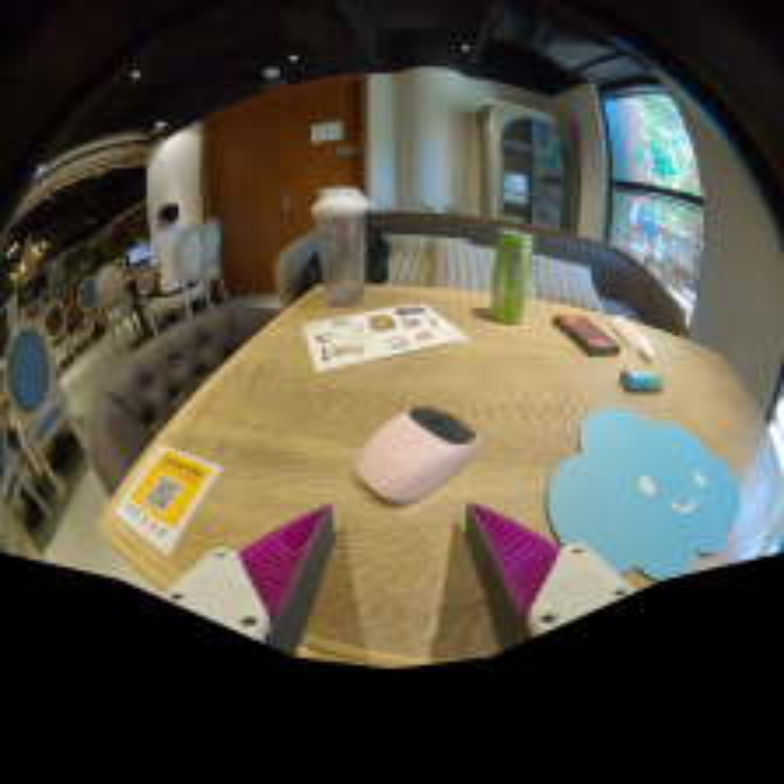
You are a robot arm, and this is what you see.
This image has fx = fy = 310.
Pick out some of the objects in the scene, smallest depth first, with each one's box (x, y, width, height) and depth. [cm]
1. yellow QR code card: [116, 444, 104, 112], 21.3 cm
2. pink computer mouse: [357, 406, 123, 98], 21.9 cm
3. green bottle: [490, 228, 42, 98], 42.3 cm
4. clear plastic tumbler: [312, 189, 59, 115], 42.7 cm
5. white sticker sheet: [304, 304, 165, 67], 43.2 cm
6. white marker: [609, 315, 45, 45], 45.2 cm
7. glass door cabinet: [480, 102, 98, 129], 180.7 cm
8. blue white chair: [147, 228, 67, 104], 204.9 cm
9. blue white chair: [200, 217, 28, 84], 239.5 cm

